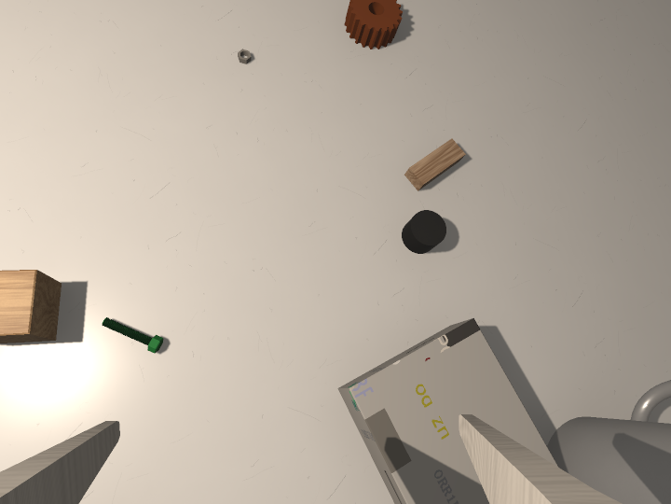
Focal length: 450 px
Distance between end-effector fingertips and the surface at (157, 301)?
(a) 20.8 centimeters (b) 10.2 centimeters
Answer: a
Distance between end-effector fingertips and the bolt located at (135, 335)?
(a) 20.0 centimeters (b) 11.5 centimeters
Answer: a
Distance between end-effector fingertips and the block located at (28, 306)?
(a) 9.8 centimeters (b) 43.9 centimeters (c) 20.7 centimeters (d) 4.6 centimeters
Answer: c
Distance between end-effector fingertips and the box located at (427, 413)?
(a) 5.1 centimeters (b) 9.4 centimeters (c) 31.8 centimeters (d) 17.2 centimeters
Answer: d
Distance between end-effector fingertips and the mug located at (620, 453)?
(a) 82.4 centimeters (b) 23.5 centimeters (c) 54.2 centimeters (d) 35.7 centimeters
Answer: b
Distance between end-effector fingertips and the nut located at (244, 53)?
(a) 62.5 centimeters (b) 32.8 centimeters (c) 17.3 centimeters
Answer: b
